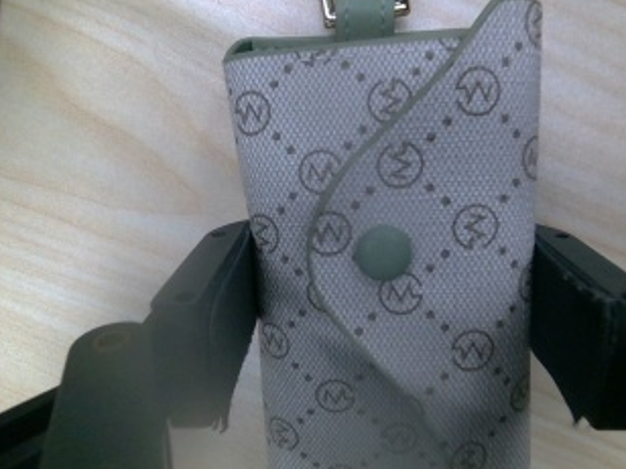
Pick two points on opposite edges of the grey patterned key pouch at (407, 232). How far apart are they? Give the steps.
True span ≈ 4.8 cm
Edges: (253, 232), (533, 232)
Apparent span = 533 - 253 = 280 px
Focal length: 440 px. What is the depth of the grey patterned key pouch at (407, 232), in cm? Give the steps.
Distance = focal length · true span / apparent span = 440 · 4.8 / 280 = 7.5 cm
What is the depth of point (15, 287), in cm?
12.1
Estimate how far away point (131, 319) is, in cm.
12.1
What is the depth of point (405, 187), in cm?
7.0
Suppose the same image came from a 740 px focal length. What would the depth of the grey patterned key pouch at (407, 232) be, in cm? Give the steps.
Distance = focal length · true span / apparent span = 740 · 4.8 / 280 = 12.7 cm
